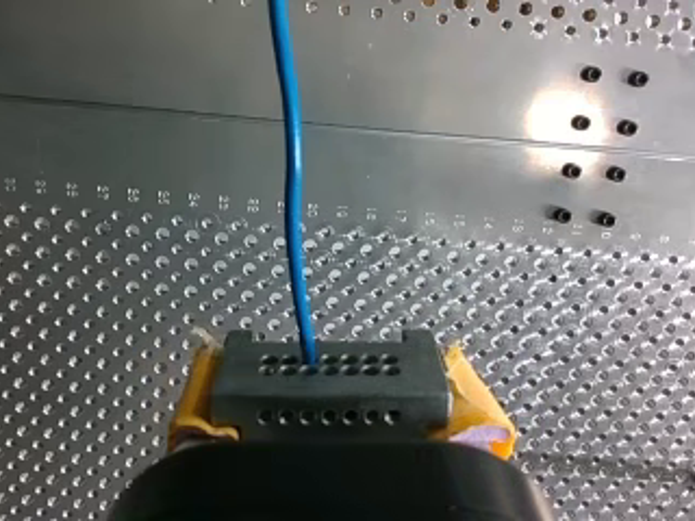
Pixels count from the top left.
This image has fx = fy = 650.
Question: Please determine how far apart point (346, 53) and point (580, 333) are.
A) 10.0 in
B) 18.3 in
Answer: A

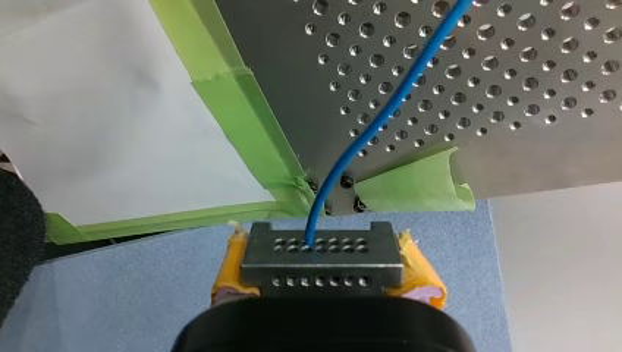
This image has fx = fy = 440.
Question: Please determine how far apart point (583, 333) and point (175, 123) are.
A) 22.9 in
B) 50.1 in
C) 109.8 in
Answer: A

